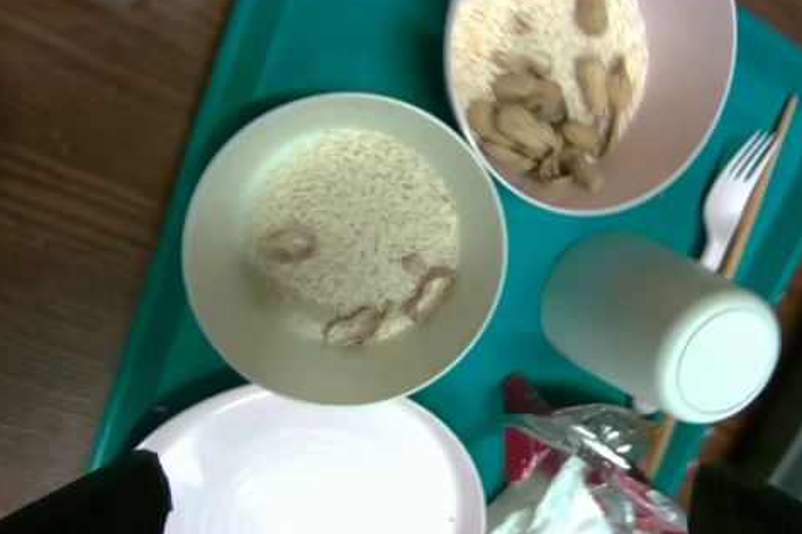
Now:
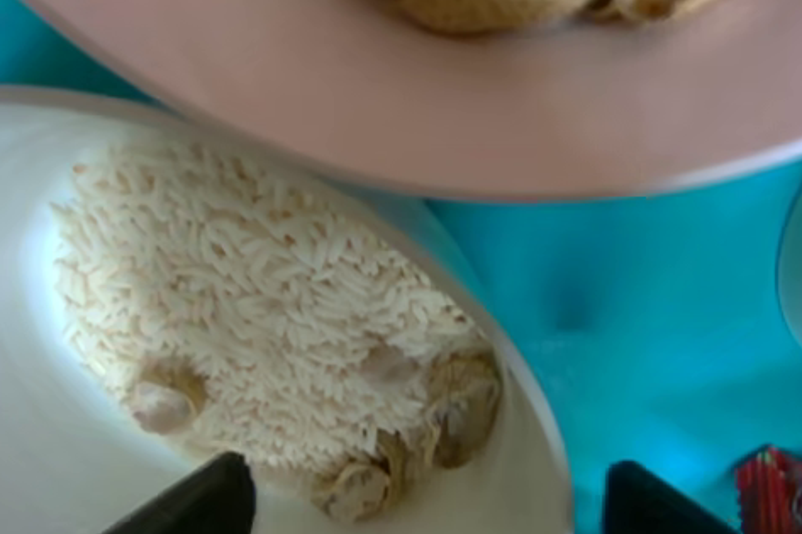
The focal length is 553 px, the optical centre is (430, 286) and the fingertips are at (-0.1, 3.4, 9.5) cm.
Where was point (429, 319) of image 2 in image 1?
[439, 249]
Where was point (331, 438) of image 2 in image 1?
[362, 293]
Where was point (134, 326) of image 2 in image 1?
[299, 205]
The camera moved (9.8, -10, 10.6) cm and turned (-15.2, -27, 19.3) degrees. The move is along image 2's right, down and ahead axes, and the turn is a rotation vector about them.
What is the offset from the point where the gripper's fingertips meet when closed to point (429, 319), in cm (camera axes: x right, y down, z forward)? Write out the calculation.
Same point in image 1: (439, 249)
Lens distortion: small
With the camera's turn undone = (439, 249) rotated by (15.2, 27, -19.3) degrees = (684, 29)
Shift in y = 29 - 319 = -290 px
Pixels from centre = 29 - 286 = -257 px
Depth = (focal length * move down - pixels from centre * move ahead) / shift = (553 * (-10) - (-257) * 10.6) / (-290) = (-5530 - (-2724.2)) / (-290) = -2805.8 / (-290) = 9.7 cm
Right of the camera = (x - centre x) * depth / focal length = (429 - 430) * 9.7 / 553 = 0.0 cm
Down from the camera = (y - centre y) * depth / focal length = (319 - 286) * 9.7 / 553 = 0.6 cm
Offset = (right, down, depth) - fingertips = (0.0, 0.6, 9.7) - (-0.1, 3.4, 9.5) = (0.1, -2.8, 0.2) cm
Between the fingers? no
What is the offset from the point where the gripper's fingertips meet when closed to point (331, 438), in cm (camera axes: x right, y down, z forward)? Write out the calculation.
Same point in image 1: (362, 293)
Lens distortion: small
With the camera's turn undone = (362, 293) rotated by (15.2, 27, -19.3) degrees = (609, 117)
Shift in y = 117 - 438 = -321 px
Pixels from centre = 117 - 286 = -169 px
Depth = (focal length * move down - pixels from centre * move ahead) / shift = (553 * (-10) - (-169) * 10.6) / (-321) = (-5530 - (-1791.4)) / (-321) = -3738.6 / (-321) = 11.6 cm
Right of the camera = (x - centre x) * depth / focal length = (331 - 430) * 11.6 / 553 = -2.1 cm
Down from the camera = (y - centre y) * depth / focal length = (438 - 286) * 11.6 / 553 = 3.2 cm
Offset = (right, down, depth) - fingertips = (-2.1, 3.2, 11.6) - (-0.1, 3.4, 9.5) = (-2.0, -0.2, 2.1) cm
Between the fingers? no
